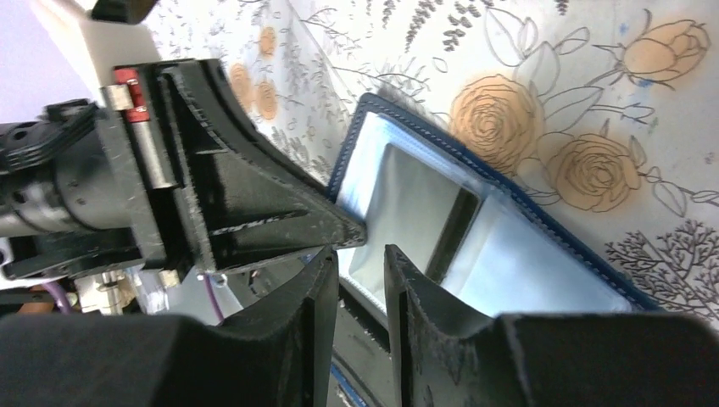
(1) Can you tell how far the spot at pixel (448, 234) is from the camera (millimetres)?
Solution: 161
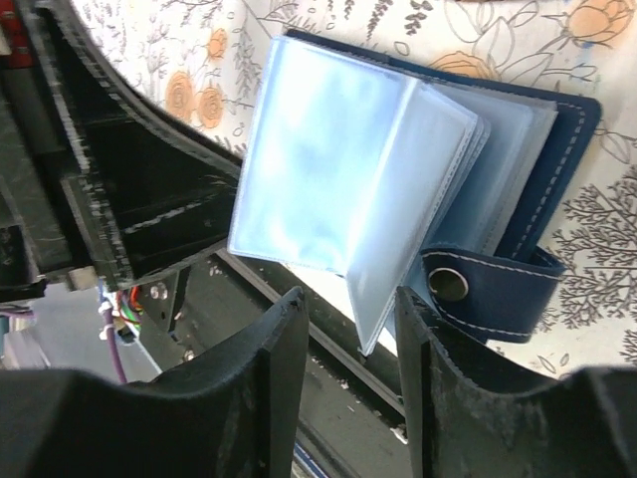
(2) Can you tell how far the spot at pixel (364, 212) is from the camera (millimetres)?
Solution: 143
